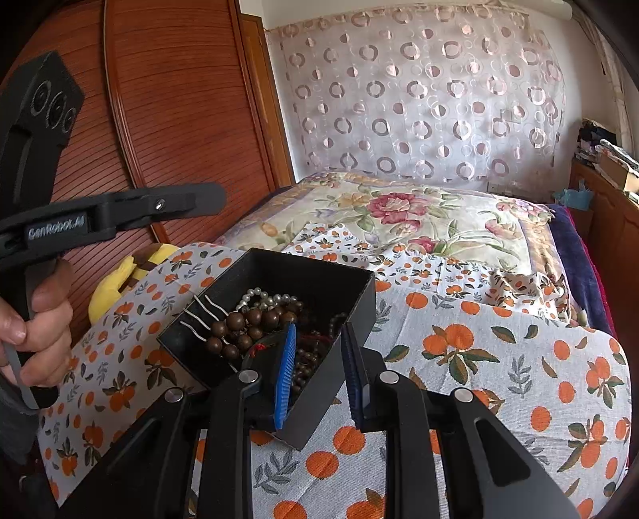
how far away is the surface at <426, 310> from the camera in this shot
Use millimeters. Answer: 205
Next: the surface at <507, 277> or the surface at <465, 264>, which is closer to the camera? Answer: surface at <507, 277>
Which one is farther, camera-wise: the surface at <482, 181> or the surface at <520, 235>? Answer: surface at <482, 181>
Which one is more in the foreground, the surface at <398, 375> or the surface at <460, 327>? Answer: surface at <398, 375>
